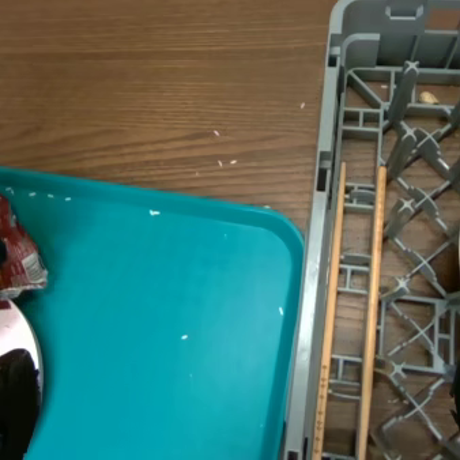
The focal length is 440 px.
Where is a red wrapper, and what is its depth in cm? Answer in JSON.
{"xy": [22, 274], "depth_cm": 38.6}
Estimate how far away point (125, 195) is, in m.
0.419
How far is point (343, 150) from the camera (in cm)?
40.5
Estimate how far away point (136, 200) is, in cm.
41.9
